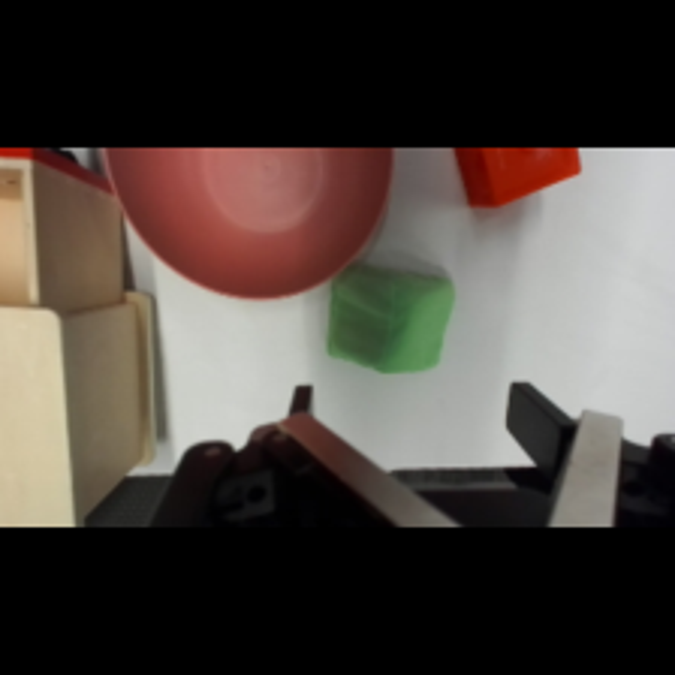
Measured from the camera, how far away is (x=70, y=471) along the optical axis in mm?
217

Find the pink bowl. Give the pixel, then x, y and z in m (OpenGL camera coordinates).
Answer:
(248, 212), at (-0.070, 0.101, -0.283)

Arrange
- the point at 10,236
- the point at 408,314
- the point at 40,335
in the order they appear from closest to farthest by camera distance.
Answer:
1. the point at 40,335
2. the point at 408,314
3. the point at 10,236

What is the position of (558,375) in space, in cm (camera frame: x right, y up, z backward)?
(20.1, -3.0, -33.3)

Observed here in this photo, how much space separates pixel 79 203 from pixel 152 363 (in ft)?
0.427

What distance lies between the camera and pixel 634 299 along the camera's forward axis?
1.020 feet

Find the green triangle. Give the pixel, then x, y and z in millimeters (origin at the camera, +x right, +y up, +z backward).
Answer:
[393,317], at (39, 17, -258)

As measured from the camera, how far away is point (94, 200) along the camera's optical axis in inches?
9.86

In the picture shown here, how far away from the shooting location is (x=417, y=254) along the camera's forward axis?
29.7cm

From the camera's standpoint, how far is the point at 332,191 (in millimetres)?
272

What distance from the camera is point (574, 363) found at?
0.329 m

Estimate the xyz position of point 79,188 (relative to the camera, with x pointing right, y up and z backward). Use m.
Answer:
(-0.168, 0.100, -0.236)

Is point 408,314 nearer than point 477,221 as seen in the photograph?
Yes

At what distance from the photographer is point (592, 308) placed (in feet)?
1.027

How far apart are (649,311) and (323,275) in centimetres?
28.7

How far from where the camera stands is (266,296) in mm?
242

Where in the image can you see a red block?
(516,170)

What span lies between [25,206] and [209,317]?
0.139 m

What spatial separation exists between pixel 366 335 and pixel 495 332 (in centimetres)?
12.6
